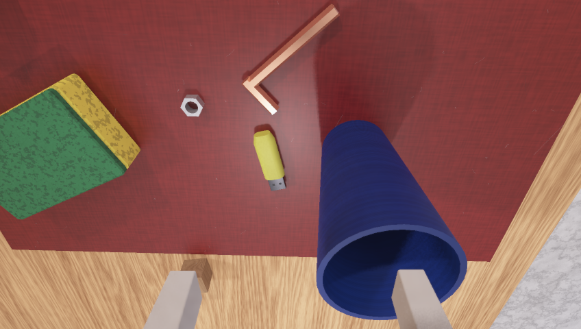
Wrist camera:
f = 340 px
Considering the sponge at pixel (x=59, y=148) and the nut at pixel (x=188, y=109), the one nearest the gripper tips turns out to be the nut.
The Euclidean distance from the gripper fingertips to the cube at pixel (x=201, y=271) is 0.215 m.
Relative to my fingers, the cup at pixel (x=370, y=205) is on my right.
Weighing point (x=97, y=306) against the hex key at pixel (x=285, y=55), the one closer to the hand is the hex key at pixel (x=285, y=55).
